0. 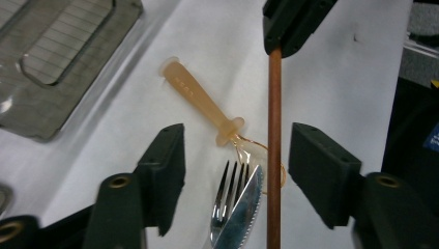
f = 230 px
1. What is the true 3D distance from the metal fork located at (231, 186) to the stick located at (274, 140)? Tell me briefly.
Looks like 2.9 inches.
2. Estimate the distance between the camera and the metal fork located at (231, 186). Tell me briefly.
Looks like 6.5 inches.
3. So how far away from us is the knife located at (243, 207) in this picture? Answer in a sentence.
The depth is 6.3 inches.
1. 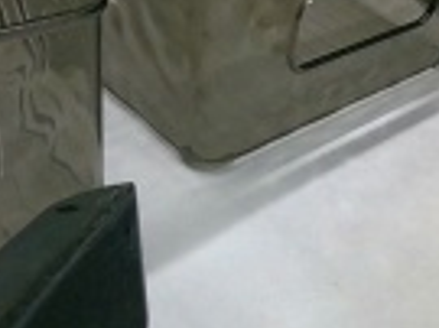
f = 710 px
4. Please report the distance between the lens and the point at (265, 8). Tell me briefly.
8.6 inches or so.
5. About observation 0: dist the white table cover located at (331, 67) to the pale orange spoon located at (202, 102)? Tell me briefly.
Just about 4.9 inches.
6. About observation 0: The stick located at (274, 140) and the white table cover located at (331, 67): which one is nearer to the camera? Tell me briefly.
Going with the stick.
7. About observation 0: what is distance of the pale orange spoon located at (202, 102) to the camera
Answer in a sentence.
The pale orange spoon located at (202, 102) sits about 7.2 inches away.
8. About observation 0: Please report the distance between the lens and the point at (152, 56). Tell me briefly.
7.9 inches or so.
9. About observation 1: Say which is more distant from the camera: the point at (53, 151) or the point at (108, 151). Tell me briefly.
The point at (108, 151), I'd say.
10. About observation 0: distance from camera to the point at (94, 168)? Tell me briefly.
Roughly 6.5 inches.
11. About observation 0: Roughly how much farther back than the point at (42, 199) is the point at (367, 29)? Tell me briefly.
by 2.6 inches
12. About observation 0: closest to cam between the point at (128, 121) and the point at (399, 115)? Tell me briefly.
Closer: the point at (128, 121)
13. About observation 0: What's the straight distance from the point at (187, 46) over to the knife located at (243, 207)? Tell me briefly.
Just about 5.7 inches.
